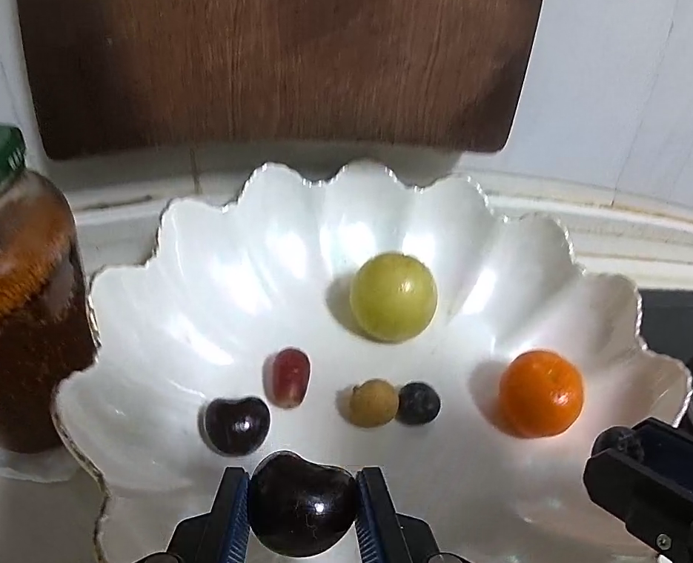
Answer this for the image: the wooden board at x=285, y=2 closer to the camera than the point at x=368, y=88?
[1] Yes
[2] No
1
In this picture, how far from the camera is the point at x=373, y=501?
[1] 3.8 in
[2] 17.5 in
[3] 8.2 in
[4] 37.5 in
1
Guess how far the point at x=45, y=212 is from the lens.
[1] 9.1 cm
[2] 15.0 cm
2
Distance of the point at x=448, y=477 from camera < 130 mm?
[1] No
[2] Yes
1
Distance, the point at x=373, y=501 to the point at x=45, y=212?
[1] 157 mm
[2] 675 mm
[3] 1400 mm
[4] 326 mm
1
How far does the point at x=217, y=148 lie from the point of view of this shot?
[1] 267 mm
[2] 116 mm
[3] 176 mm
1
